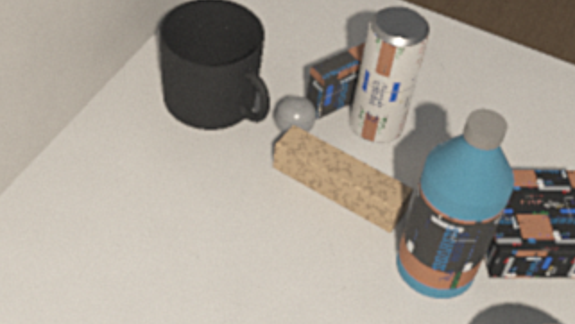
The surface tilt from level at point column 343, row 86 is 90 deg.
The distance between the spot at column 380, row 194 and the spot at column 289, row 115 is 122 mm.
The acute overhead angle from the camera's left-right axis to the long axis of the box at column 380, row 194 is 33 deg.
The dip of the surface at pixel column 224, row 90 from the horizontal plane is 88 deg.
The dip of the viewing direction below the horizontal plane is 48 deg.
